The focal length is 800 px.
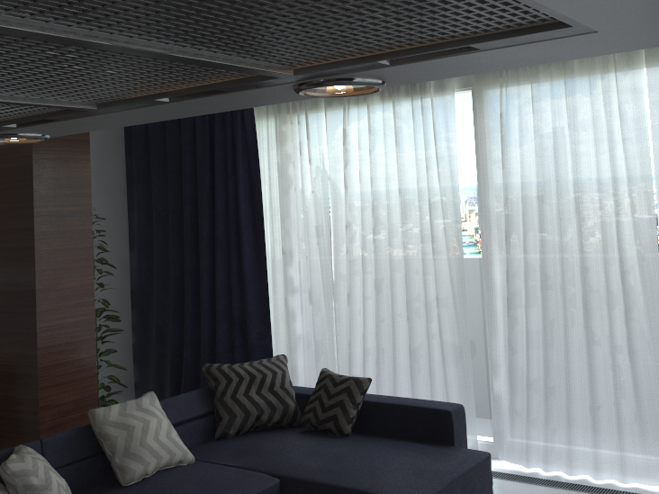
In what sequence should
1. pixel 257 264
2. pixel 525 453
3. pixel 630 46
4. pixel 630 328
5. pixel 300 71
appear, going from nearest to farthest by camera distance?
pixel 630 46 < pixel 300 71 < pixel 630 328 < pixel 525 453 < pixel 257 264

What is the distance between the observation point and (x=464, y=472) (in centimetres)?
435

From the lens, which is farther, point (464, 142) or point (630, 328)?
point (464, 142)

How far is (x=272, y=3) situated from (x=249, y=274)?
6212 mm

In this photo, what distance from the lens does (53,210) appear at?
5.48 metres

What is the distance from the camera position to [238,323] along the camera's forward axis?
6.57 m

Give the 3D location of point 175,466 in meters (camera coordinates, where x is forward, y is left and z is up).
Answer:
(4.70, 0.86, -1.22)

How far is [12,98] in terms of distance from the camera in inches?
18.1

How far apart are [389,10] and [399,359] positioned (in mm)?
5560

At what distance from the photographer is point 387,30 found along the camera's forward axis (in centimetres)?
33

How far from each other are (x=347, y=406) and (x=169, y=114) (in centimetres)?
466

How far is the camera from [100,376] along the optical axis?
7074 mm

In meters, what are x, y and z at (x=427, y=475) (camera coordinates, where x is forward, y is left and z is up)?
(4.33, -0.52, -1.19)

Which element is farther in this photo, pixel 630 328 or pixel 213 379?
pixel 213 379

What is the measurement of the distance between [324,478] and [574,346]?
1.74 metres

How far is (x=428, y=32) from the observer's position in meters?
0.33

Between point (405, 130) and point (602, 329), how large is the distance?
1886mm

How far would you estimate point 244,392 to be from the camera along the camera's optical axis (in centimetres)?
529

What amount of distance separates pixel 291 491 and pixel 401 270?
6.08 ft

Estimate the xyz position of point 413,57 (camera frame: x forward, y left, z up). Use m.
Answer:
(0.38, -0.04, 0.09)

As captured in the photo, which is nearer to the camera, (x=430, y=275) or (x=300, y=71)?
(x=300, y=71)

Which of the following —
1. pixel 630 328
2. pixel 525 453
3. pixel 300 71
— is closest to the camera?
pixel 300 71

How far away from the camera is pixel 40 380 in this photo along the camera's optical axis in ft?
17.8
